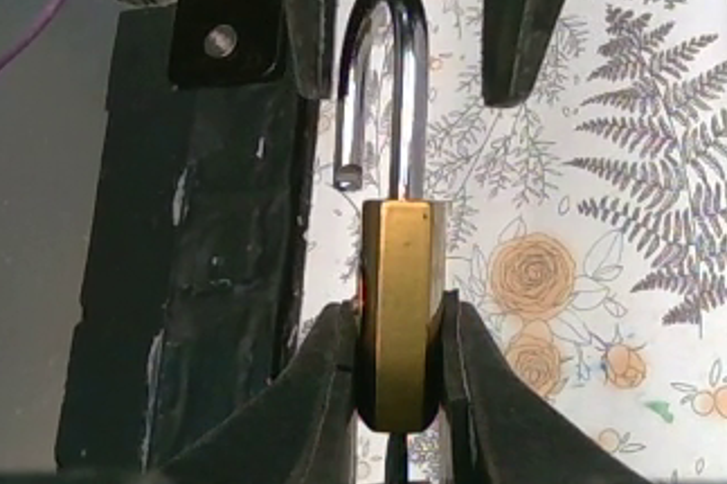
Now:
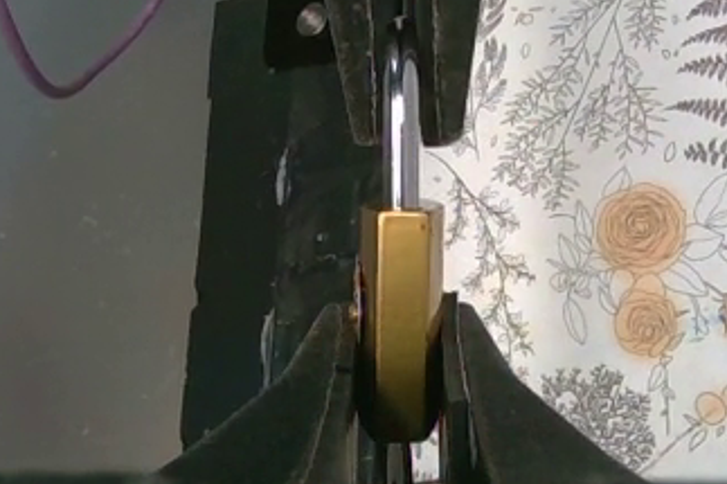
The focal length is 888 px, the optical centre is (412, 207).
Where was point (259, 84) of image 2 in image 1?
[161, 100]
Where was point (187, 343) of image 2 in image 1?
[68, 359]
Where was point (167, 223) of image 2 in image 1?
[53, 235]
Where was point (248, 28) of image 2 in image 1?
[153, 42]
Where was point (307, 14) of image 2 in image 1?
[216, 35]
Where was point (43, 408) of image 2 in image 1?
out of view
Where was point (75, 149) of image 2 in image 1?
out of view
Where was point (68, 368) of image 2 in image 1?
out of view
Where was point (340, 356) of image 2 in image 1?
on the gripper
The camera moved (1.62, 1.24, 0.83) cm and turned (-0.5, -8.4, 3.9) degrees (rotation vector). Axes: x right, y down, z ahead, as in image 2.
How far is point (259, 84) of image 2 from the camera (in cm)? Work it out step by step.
Match in image 1: (161, 100)
Lens distortion: small
With the camera's turn undone = (161, 100) rotated by (0.5, 8.4, -3.9) degrees = (290, 108)
Disparity in x = 290 - 259 = 31 px
Pixels from centre = 290 - 412 = -122 px
Depth = (focal length * move right - pixels from centre * move ahead) / disparity = (888 * 1.62 - (-122) * 0.83) / 31 = (1438.56 - (-101.26)) / 31 = 1539.82 / 31 = 49.7 cm
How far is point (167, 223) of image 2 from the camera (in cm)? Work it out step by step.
Match in image 1: (53, 235)
Lens distortion: small
With the camera's turn undone = (53, 235) rotated by (0.5, 8.4, -3.9) degrees = (199, 245)
Disparity in x = 199 - 167 = 32 px
Pixels from centre = 199 - 412 = -213 px
Depth = (focal length * move right - pixels from centre * move ahead) / disparity = (888 * 1.62 - (-213) * 0.83) / 32 = (1438.56 - (-176.79)) / 32 = 1615.35 / 32 = 50.5 cm
